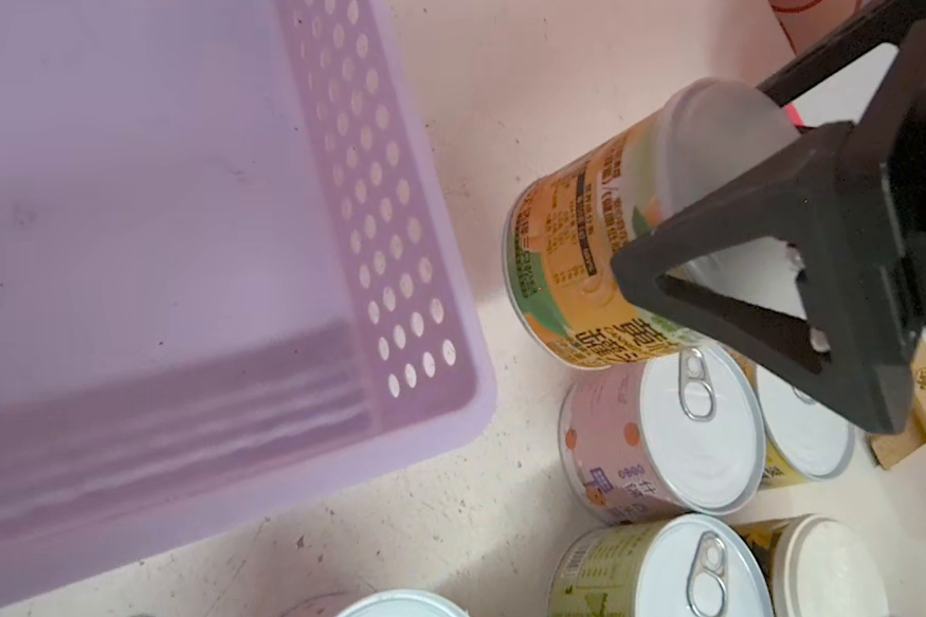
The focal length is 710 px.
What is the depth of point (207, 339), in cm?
27.2
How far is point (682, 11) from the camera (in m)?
0.529
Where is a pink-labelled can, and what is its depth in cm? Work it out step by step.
Position in the image: (659, 427)
Endpoints: (566, 471), (760, 414)
Apparent size = sqrt((760 - 566)**2 + (471 - 414)**2) = 202 px
Physical size ~ 9.4 cm
Distance from the camera = focal length * physical size / apparent size = 710 * 9.4 / 202 = 33.0 cm
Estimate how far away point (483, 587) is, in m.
0.299
